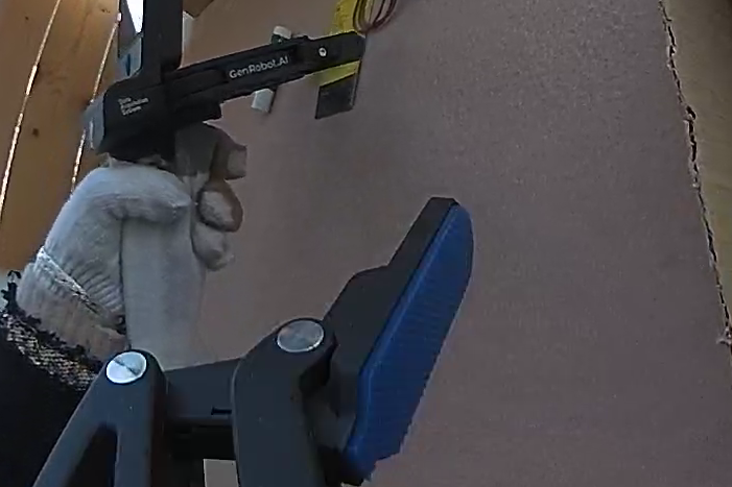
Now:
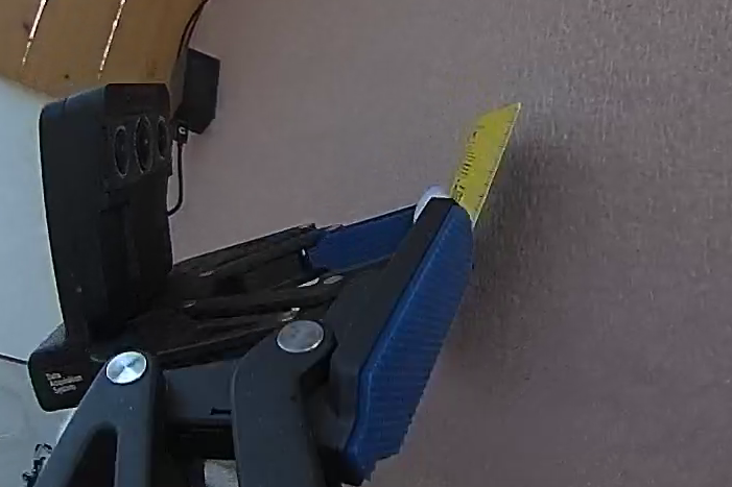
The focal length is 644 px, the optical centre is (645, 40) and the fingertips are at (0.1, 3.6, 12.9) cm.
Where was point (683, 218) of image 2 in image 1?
[488, 308]
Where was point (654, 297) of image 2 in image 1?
[480, 368]
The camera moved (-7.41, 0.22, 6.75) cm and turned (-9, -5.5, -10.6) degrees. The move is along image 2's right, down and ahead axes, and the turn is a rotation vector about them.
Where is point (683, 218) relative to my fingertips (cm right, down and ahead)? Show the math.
Match in image 1: (488, 308)
Lens distortion: too large to triangulate
Estimated depth: about 21.7 cm
Right of the camera: about 1.3 cm
Down from the camera: about 6.2 cm
From the fingertips = (right, down, depth) - fingertips = (1.3, 6.2, 21.7) - (0.1, 3.6, 12.9) = (1.2, 2.6, 8.8) cm
Would the fingertips close on that exact spot? no
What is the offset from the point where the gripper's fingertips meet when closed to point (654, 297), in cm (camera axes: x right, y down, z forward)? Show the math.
Match in image 1: (480, 368)
Lens distortion: too large to triangulate
Estimated depth: about 21.1 cm
Right of the camera: about 0.3 cm
Down from the camera: about 8.9 cm
From the fingertips = (right, down, depth) - fingertips = (0.3, 8.9, 21.1) - (0.1, 3.6, 12.9) = (0.2, 5.3, 8.2) cm
Would the fingertips close on that exact spot? no
